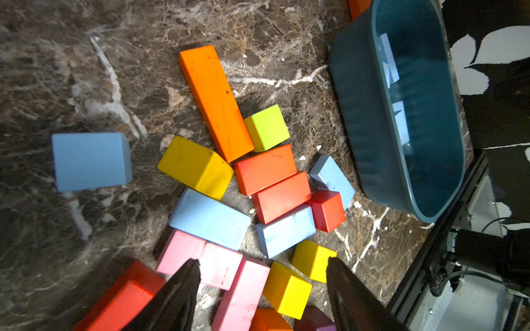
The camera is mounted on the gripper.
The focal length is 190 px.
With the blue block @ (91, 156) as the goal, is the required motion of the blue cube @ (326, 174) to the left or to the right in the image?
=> left
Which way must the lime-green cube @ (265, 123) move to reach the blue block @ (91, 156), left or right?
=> left
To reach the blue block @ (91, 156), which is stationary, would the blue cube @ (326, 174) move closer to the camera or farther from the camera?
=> closer
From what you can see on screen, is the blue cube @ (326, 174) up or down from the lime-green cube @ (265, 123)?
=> down
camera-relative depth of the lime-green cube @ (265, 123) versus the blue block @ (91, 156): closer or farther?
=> farther
